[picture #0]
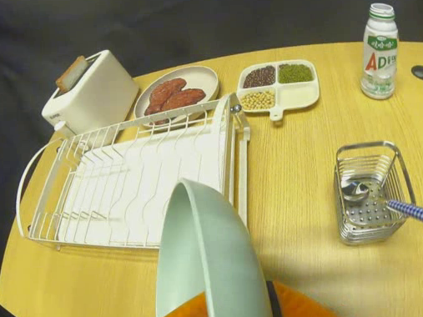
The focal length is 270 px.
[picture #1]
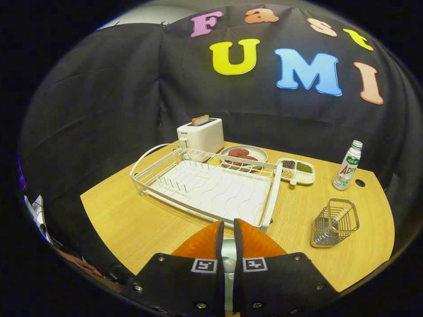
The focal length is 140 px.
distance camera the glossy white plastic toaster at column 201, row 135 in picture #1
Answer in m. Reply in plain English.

I'd say 0.540 m.

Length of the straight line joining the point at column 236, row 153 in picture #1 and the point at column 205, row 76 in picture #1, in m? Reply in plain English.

About 0.584 m.

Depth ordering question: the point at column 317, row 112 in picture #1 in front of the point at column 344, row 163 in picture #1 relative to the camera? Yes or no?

no

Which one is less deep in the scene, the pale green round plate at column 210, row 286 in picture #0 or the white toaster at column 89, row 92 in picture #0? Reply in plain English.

Closer: the pale green round plate

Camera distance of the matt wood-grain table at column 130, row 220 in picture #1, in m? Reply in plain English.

I'd estimate 0.326 m.

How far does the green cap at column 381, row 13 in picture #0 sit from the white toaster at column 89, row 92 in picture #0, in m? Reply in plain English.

Somewhere around 0.547 m.

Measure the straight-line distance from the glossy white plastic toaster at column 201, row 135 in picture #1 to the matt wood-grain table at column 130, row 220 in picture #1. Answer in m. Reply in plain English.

Just about 0.413 m.

